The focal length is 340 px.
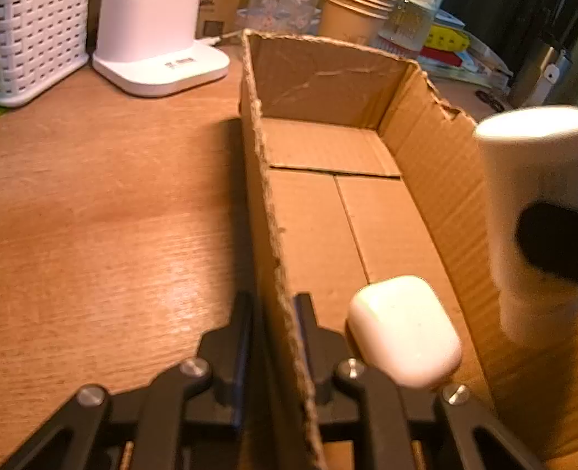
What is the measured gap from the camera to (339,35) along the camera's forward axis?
0.29 m

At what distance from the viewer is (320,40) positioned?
195mm

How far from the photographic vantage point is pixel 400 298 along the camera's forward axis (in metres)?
0.13

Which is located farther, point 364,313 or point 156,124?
point 156,124

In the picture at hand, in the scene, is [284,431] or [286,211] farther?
[286,211]

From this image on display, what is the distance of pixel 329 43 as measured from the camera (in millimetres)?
197

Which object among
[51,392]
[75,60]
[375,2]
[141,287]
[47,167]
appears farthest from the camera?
[375,2]

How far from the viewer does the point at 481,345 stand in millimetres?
151

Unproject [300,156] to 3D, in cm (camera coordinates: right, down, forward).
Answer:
(0.7, -5.0, 21.1)

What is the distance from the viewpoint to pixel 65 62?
19.9cm

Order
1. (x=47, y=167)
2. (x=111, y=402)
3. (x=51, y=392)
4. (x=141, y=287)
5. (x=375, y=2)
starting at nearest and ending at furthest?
1. (x=111, y=402)
2. (x=51, y=392)
3. (x=141, y=287)
4. (x=47, y=167)
5. (x=375, y=2)

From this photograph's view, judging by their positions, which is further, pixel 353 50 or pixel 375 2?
pixel 375 2

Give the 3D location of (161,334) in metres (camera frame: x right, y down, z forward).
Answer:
(-0.050, 0.039, 0.123)

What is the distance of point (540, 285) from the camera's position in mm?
81

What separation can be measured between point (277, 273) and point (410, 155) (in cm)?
16.5

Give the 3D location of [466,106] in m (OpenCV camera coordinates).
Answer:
(0.253, -0.176, 0.408)

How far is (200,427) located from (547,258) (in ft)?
0.31

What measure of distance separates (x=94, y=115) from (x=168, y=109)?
5.3cm

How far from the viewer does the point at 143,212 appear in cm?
15.6

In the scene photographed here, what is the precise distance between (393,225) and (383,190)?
0.095ft

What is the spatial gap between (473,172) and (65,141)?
0.24m

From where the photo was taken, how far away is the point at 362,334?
0.13m

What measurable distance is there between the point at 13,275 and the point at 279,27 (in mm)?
279
